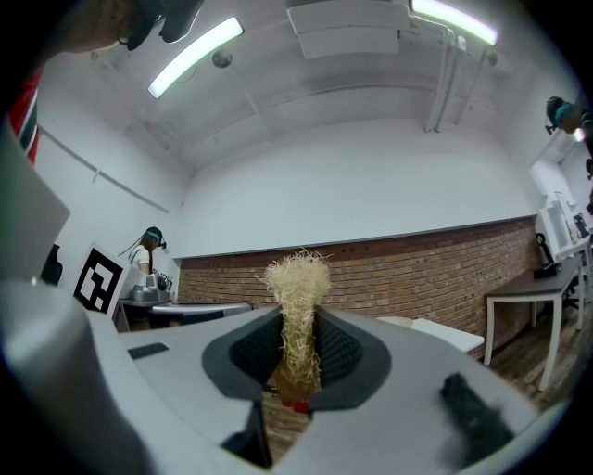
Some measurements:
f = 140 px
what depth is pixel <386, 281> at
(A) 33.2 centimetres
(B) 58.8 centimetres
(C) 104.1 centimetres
C

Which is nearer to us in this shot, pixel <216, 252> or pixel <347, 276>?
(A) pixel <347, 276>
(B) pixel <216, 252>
A

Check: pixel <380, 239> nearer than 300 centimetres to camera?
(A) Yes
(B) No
A

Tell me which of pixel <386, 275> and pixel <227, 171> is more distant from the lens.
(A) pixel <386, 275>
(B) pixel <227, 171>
B

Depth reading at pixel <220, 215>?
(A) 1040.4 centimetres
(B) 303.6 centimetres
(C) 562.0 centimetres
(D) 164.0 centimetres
D

